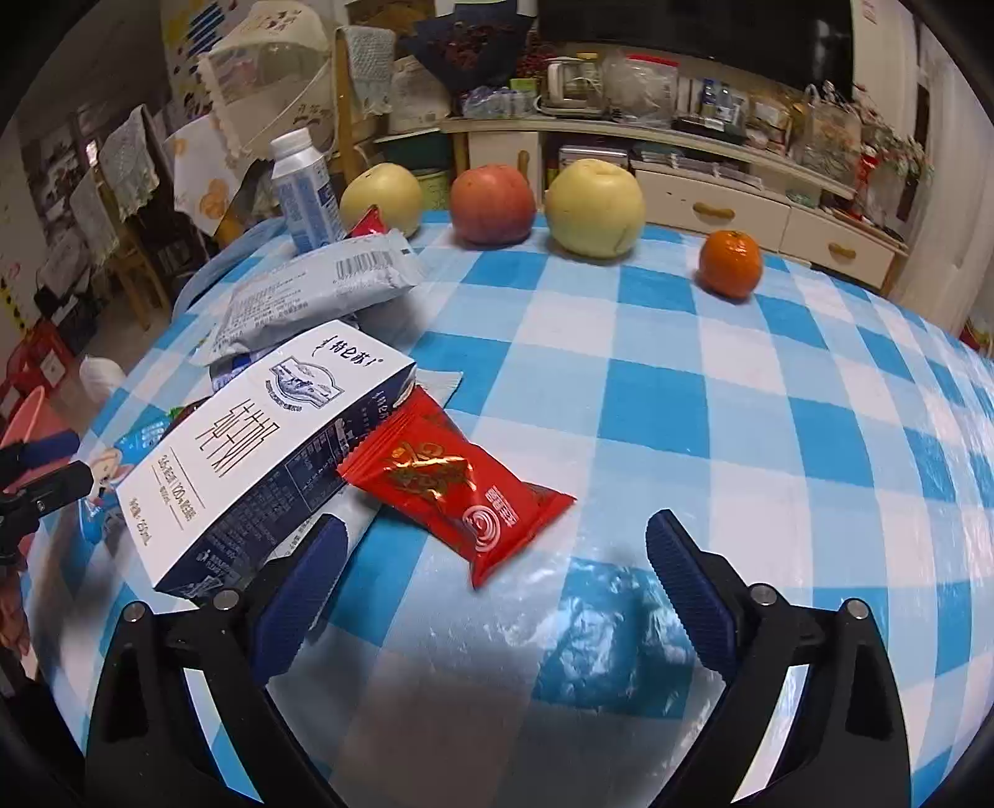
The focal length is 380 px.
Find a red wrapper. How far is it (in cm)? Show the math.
Pixel: (454, 485)
Edge pixels: (380, 424), (527, 545)
Size in pixels = sqrt((527 - 380)**2 + (545 - 424)**2) = 190 px
Real size ~ 7.1 cm
Distance = focal length * real size / size in pixels = 380 * 7.1 / 190 = 14.2 cm
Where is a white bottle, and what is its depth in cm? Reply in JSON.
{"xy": [305, 192], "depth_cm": 28.7}
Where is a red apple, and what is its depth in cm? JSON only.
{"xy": [491, 202], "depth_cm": 26.6}
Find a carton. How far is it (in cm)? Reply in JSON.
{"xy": [249, 454], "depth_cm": 10.7}
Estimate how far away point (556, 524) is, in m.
0.15
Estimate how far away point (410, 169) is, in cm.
126.6
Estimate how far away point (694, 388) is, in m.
0.19
